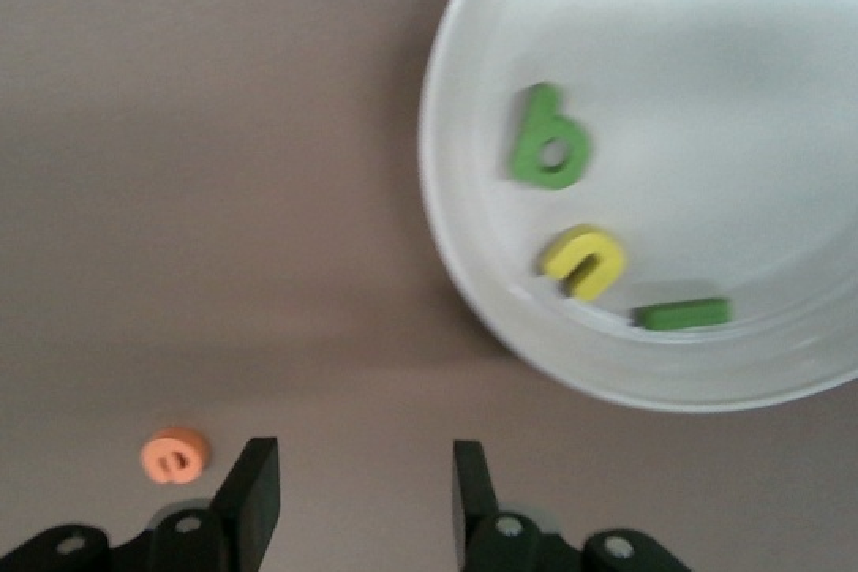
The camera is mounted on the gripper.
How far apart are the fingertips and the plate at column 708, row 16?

About 0.172 meters

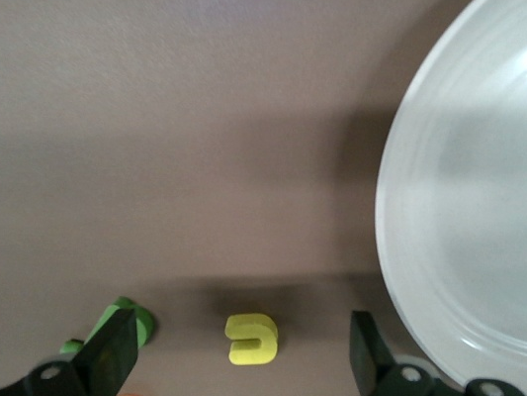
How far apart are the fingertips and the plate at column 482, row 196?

About 0.113 meters

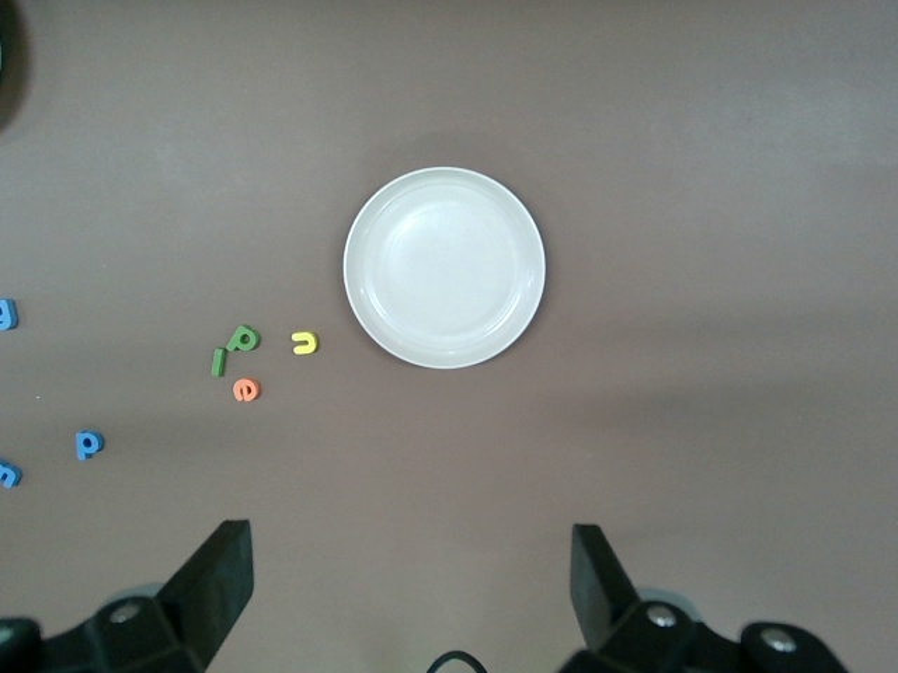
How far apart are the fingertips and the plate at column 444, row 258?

About 0.414 meters

